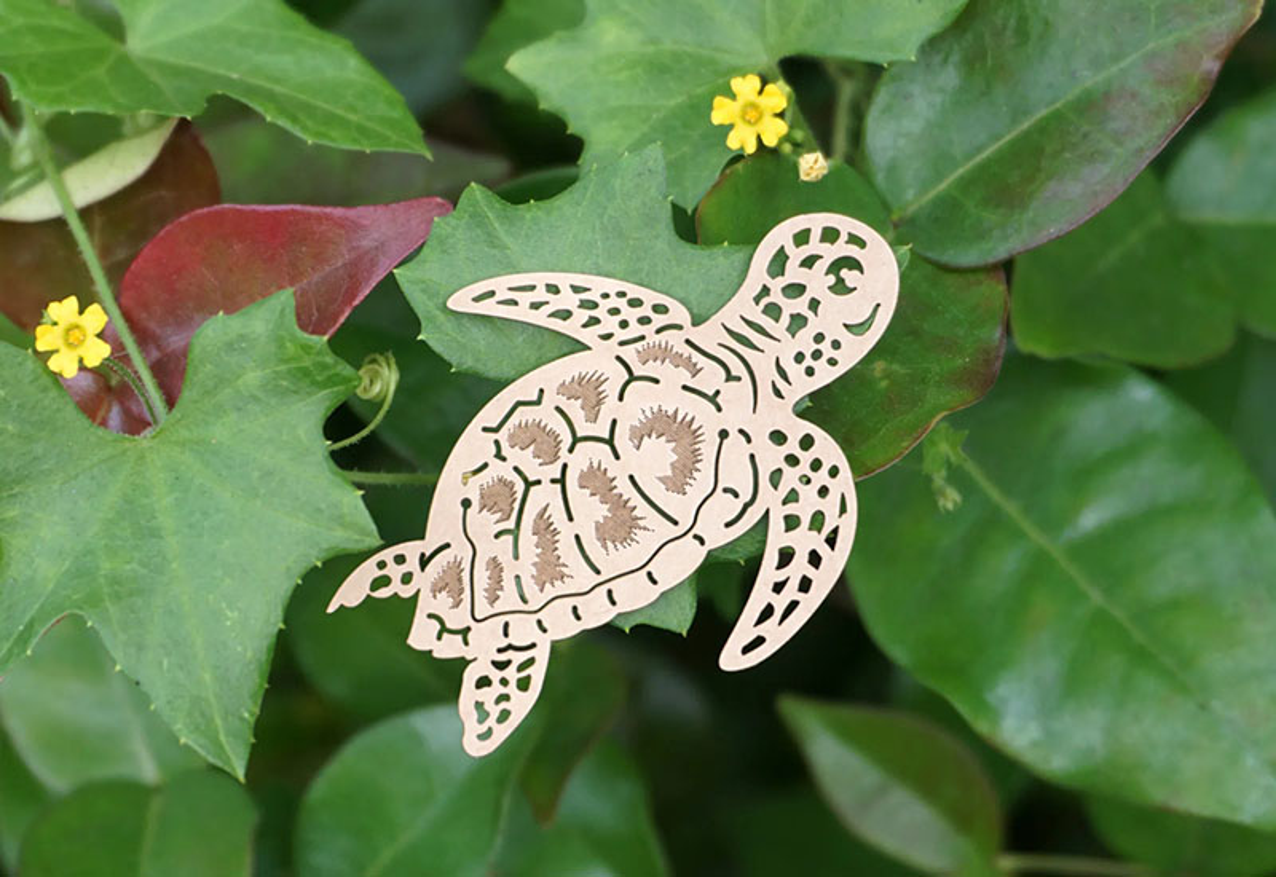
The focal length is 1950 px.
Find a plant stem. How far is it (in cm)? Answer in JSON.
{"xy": [94, 268], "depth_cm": 26.5}
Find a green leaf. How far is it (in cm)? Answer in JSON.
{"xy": [560, 243], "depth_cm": 25.5}
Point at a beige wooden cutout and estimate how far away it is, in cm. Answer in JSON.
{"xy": [640, 463], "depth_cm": 24.7}
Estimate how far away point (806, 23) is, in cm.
27.4
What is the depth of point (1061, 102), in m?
0.278
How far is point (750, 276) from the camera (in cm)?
25.1
